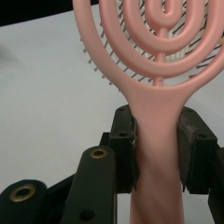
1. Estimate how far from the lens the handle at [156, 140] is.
7.8 cm
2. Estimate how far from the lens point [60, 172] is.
20.5 cm
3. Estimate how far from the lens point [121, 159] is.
6.9 cm
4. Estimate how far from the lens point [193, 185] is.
7.3 cm
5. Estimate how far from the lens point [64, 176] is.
20.2 cm
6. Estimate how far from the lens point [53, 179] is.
20.0 cm
